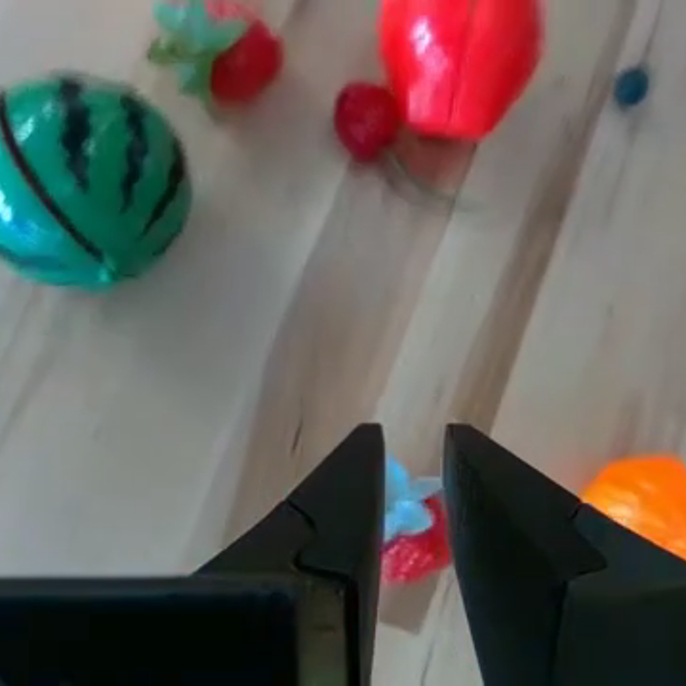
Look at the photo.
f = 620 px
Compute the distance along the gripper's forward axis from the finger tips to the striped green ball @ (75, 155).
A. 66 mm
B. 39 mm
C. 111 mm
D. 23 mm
A

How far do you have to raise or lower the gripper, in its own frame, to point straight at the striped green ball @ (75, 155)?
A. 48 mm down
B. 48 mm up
B

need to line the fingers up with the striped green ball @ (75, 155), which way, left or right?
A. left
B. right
A

